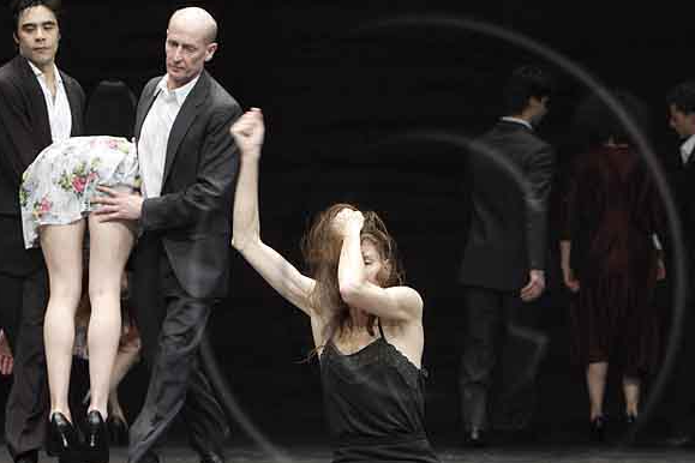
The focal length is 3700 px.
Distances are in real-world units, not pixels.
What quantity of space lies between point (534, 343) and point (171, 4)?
4621 millimetres

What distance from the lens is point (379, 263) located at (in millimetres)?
9907

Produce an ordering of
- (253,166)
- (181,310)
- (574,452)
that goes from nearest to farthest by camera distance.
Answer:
(253,166) → (181,310) → (574,452)

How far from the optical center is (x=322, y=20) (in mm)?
20231

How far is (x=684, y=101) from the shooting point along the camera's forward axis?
49.9 feet

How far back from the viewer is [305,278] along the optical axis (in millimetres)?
10128

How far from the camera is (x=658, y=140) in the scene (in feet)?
64.6

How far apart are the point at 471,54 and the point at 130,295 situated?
761 centimetres

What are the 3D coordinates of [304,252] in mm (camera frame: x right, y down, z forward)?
(-120, 58, 10293)

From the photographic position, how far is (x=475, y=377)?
1524cm

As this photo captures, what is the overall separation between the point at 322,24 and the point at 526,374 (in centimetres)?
449

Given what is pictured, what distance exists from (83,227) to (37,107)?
20.5 inches

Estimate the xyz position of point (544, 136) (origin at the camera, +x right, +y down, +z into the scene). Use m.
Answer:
(1.07, -0.52, 20.12)

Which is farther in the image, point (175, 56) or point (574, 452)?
point (574, 452)

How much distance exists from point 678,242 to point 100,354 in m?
4.97

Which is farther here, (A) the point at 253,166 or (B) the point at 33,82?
(B) the point at 33,82

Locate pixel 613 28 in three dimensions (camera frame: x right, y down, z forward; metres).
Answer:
(1.44, -1.10, 19.99)

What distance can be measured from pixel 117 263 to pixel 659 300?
649cm

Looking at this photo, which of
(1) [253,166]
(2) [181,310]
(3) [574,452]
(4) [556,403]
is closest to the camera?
(1) [253,166]

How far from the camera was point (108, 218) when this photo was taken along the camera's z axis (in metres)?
11.8

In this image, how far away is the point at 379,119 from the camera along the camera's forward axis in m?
20.3

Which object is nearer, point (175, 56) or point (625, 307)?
point (175, 56)

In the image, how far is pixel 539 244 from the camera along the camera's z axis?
49.9 feet
